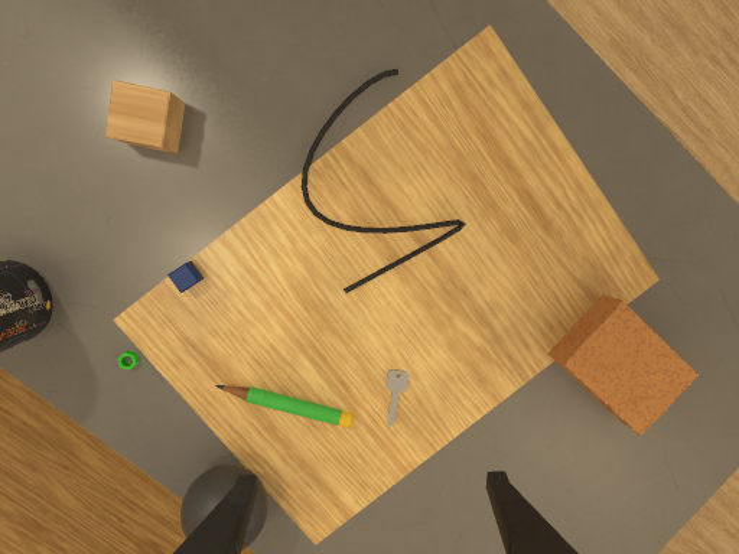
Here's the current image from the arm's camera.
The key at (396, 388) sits 42.8 centimetres from the camera.
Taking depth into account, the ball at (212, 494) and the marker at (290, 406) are 8.5 centimetres apart.
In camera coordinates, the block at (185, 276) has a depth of 38.7 centimetres.
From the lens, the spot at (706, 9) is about 128.7 centimetres away.
